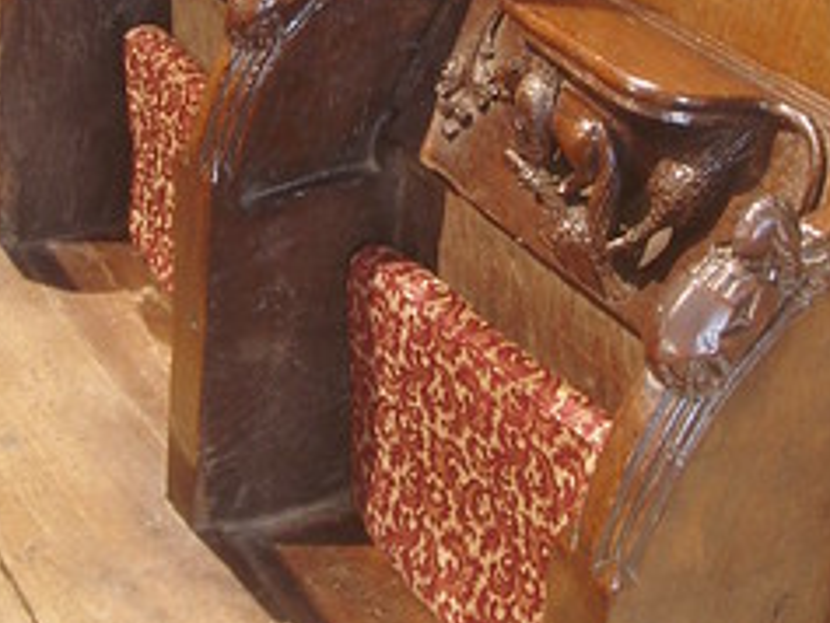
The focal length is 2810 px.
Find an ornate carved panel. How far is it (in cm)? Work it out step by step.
Location: (618, 134)
Edges: (453, 54), (803, 225)
Size in the image = √((803 - 453)² + (225 - 54)²) = 390 px
Actual size ≈ 33.7 cm
Distance from the camera = focal length · actual size / size in the image = 2810 · 33.7 / 390 = 242.8 cm
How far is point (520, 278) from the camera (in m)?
2.64
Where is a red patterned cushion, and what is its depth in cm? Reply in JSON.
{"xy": [464, 463], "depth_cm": 260.6}
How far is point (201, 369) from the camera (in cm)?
276.2
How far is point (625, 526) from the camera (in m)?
2.17
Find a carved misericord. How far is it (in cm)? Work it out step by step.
Location: (614, 155)
Edges: (439, 96), (800, 215)
Size in the image = √((800 - 439)² + (215 - 96)²) = 380 px
Actual size ≈ 32.7 cm
Distance from the camera = focal length · actual size / size in the image = 2810 · 32.7 / 380 = 241.8 cm
